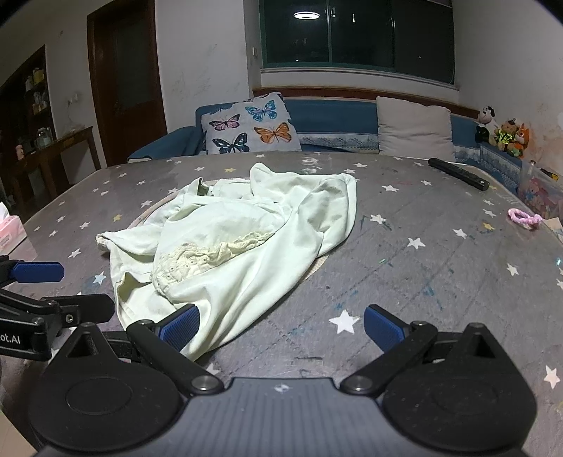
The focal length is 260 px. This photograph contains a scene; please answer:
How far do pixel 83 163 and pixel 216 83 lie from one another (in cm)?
178.8

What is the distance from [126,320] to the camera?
0.196 m

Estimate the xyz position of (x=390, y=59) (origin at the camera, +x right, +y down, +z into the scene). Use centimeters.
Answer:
(109.4, -185.5, 197.5)

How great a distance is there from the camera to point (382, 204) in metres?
0.372

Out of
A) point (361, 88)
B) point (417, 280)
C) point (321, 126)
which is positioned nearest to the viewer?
point (417, 280)

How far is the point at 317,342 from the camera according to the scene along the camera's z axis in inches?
7.52

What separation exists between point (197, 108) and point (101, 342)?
83.22 inches

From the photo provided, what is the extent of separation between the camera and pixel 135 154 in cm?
134.7

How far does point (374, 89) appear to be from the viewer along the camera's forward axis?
2001mm

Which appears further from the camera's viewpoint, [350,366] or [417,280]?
[417,280]

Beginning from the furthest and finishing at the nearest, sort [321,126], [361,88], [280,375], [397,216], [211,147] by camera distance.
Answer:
[361,88], [321,126], [211,147], [397,216], [280,375]

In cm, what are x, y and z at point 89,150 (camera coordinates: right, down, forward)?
(-203.8, -99.5, 209.9)

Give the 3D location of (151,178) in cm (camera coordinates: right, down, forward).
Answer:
(-29.6, -14.9, 53.1)

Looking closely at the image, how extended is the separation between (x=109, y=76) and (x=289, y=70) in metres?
1.814

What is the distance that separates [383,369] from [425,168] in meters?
0.586

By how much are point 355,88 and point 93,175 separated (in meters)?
2.122

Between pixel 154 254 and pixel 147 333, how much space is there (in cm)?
21.9

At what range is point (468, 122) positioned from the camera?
4.833 feet

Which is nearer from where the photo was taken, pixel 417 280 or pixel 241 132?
pixel 417 280

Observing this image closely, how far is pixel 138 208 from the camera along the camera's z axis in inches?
16.01

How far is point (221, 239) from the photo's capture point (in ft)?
0.826

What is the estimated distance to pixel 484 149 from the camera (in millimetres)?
1431

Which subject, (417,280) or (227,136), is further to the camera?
(227,136)
